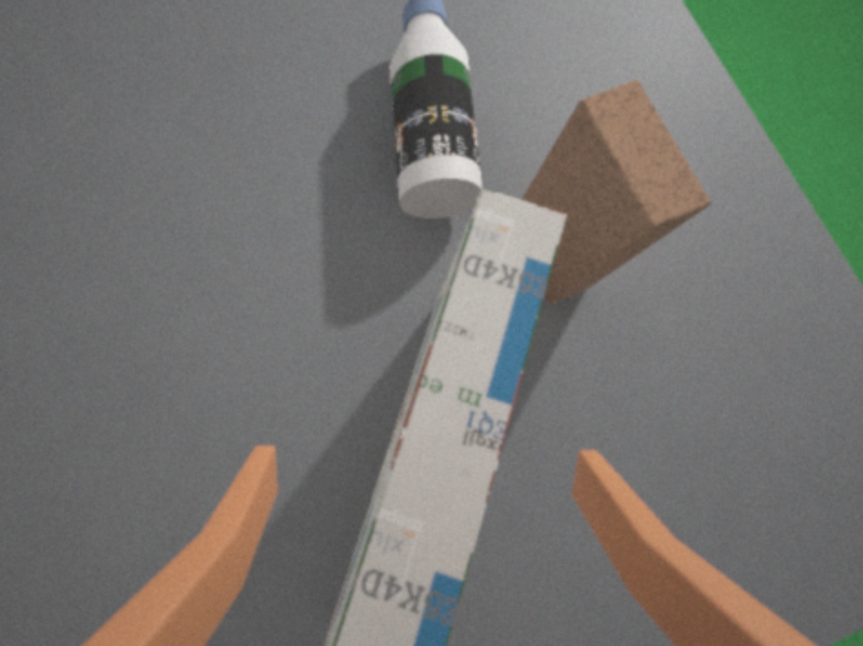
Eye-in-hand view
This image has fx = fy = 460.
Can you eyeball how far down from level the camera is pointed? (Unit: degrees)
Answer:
76 degrees
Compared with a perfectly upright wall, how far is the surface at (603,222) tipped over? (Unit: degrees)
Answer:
0 degrees
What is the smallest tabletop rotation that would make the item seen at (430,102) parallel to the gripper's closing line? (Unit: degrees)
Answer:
86 degrees
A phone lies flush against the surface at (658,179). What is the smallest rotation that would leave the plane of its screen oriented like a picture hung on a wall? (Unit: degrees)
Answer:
90 degrees
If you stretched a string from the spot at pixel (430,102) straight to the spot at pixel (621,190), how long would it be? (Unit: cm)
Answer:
13.6 centimetres
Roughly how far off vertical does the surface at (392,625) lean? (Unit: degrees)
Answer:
90 degrees
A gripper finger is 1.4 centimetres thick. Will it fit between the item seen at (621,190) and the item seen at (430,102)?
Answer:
yep
